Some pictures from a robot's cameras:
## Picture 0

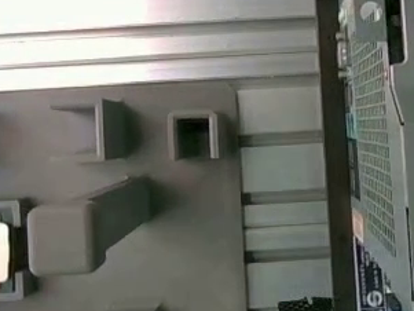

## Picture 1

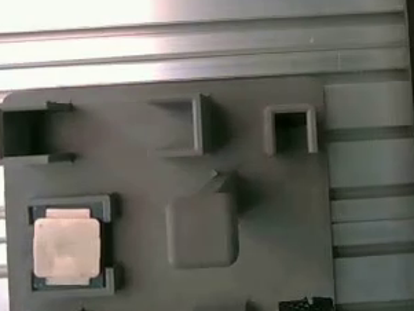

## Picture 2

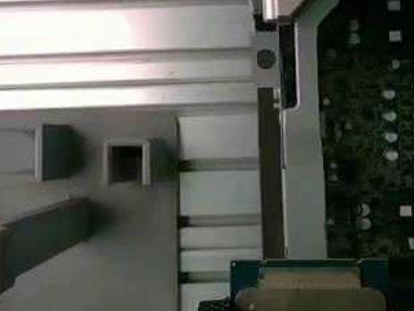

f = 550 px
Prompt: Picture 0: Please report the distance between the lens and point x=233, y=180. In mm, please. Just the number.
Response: 376

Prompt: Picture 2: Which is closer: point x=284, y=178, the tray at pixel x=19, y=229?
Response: point x=284, y=178

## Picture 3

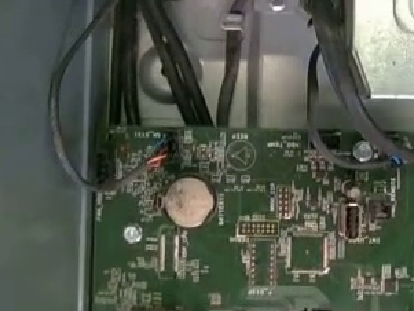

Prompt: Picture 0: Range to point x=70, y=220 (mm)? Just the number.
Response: 243

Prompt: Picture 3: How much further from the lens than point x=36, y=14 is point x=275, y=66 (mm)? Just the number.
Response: 60

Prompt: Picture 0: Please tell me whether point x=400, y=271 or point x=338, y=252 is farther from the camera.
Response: point x=338, y=252

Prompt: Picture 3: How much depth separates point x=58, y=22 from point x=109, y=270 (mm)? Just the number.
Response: 41

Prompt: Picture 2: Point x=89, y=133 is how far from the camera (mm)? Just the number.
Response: 401

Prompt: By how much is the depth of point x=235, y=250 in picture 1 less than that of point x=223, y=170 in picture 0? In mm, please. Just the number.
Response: 140

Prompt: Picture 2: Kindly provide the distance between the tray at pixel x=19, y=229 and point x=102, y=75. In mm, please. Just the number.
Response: 148

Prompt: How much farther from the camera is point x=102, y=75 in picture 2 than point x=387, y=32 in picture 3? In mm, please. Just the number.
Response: 264

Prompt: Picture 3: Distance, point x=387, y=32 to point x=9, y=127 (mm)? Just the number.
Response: 110

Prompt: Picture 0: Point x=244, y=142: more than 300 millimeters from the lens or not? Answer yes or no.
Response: yes

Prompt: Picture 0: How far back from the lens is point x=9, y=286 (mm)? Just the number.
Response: 382

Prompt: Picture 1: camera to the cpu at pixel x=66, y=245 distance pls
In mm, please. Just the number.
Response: 372

